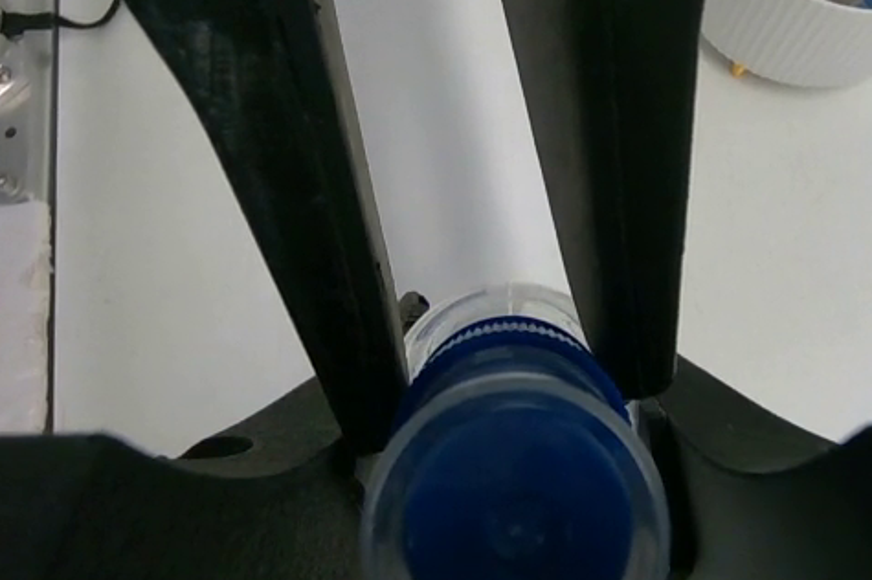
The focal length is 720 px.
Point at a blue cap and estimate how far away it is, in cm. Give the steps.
Pixel: (518, 498)
Opposite edges: (404, 515), (630, 515)
Span in pixels = 630 - 404 = 226 px
Real span ≈ 2.0 cm
Distance from the camera = focal length * real span / span in pixels = 720 * 2.0 / 226 = 6.4 cm
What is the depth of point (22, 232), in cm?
36.5
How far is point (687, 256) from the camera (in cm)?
37.3
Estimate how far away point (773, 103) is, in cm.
40.1
